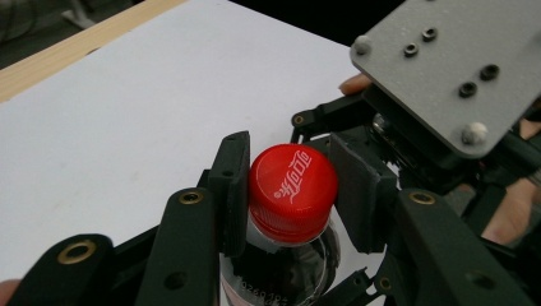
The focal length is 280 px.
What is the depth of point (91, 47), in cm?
44.2
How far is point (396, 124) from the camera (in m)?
0.126
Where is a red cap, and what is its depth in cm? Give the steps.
Pixel: (292, 184)
Opposite edges: (293, 144), (293, 245)
Apparent size = 245 - 144 = 101 px
Actual size ~ 3.4 cm
Distance from the camera = focal length * actual size / apparent size = 280 * 3.4 / 101 = 9.4 cm
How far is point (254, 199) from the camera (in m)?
0.089
